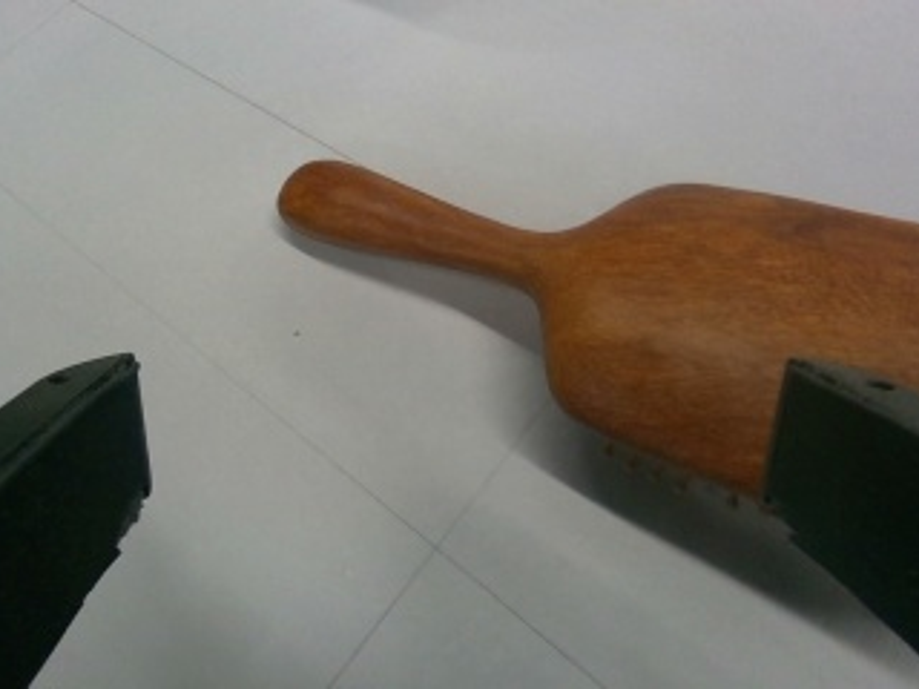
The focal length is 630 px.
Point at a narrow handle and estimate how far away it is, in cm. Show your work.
Location: (343, 205)
Edges: (399, 258), (421, 192)
Span in the image = √((421 − 399)² + (258 − 192)²) = 70 px
True span ≈ 2.3 cm
Depth = focal length × true span / span in the image = 630 × 2.3 / 70 = 20.7 cm
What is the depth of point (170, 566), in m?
0.186
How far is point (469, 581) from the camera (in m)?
0.172
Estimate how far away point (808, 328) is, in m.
0.140
